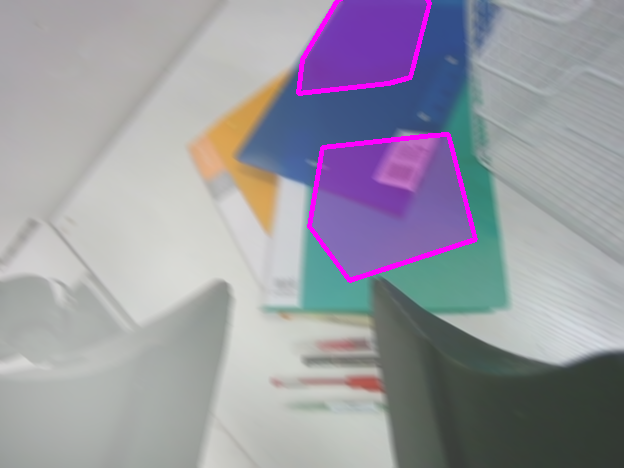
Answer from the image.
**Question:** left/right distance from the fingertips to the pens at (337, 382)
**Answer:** 2.9 cm to the right.

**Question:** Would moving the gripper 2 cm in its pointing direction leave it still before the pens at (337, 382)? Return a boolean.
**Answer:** True

